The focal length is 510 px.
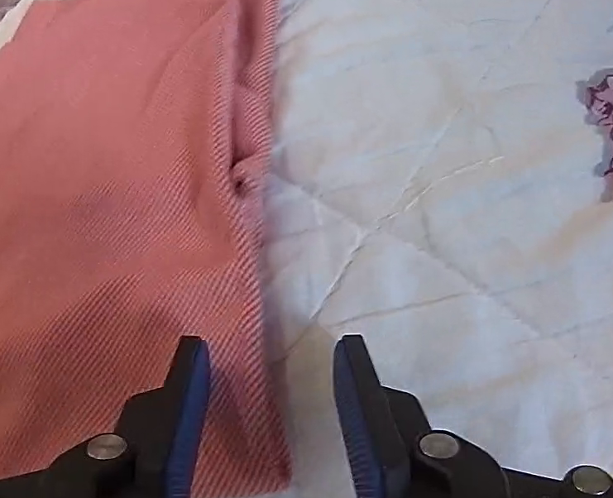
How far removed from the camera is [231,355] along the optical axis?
0.415 feet

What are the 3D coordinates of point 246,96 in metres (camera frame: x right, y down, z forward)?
(-0.021, -0.053, 0.170)

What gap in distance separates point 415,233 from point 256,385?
6.1 cm

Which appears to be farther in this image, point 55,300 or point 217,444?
point 55,300

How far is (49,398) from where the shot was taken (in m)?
0.135

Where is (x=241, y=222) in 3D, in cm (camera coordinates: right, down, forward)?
(-1.8, -0.7, 14.3)

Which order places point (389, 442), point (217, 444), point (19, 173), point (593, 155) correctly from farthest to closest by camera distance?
point (19, 173) → point (593, 155) → point (217, 444) → point (389, 442)

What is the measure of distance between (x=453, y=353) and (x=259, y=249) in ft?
0.212

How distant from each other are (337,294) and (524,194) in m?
0.063

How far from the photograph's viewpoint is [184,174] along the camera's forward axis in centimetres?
15.8

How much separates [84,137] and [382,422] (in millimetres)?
160

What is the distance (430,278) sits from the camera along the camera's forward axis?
13.6cm

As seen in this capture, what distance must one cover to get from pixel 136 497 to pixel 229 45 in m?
0.157

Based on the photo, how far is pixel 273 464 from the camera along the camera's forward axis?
0.118m

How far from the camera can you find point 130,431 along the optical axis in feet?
0.266

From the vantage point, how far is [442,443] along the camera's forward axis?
0.264 ft

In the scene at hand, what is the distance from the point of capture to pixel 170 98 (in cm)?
17.6

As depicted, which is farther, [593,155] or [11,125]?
[11,125]

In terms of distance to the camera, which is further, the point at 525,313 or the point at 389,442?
the point at 525,313

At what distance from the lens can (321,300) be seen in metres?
0.141

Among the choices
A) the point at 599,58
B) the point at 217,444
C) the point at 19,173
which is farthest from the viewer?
the point at 19,173

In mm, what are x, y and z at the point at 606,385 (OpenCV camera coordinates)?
(77, 36, 111)

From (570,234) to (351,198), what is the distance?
66 mm
